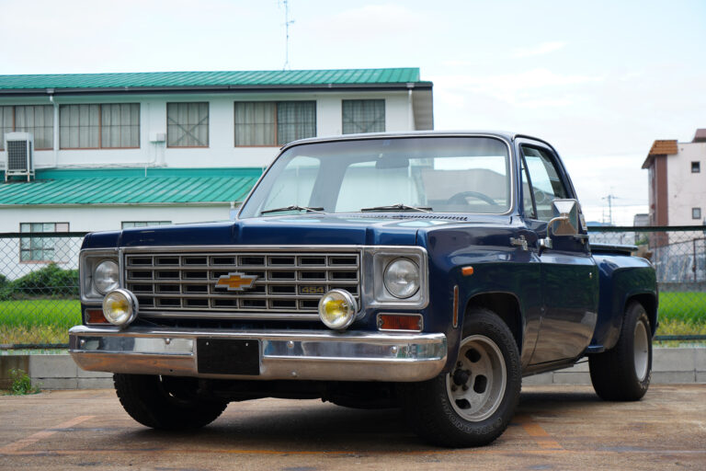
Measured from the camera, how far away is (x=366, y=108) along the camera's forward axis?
31.2 metres

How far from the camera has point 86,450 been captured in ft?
18.8

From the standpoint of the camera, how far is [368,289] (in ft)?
16.8

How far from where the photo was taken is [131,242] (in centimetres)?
585

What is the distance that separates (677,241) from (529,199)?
4.75 m

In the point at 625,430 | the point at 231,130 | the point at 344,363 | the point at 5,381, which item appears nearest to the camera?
the point at 344,363

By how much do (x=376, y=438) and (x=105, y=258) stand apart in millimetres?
1973

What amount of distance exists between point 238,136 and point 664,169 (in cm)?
5296

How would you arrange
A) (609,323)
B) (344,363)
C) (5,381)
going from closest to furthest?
(344,363), (609,323), (5,381)

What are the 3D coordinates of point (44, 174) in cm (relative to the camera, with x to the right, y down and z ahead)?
(-1000, -198, 3209)

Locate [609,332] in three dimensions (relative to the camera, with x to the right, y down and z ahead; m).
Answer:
(2.00, 0.76, 7.73)

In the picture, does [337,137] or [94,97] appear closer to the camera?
[337,137]

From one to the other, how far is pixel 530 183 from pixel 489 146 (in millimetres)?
411

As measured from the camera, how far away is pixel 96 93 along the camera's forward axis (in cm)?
3142

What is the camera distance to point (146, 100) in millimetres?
31688

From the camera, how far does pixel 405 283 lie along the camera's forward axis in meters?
5.13

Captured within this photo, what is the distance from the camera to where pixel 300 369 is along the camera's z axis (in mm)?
5152

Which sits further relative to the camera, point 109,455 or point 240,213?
point 240,213

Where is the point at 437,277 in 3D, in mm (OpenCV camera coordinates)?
(436, 217, 5129)

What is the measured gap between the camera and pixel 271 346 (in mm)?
5211

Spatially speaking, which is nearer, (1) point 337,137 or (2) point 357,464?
(2) point 357,464

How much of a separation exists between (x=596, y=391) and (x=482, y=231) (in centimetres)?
331

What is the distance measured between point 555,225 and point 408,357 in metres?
2.06
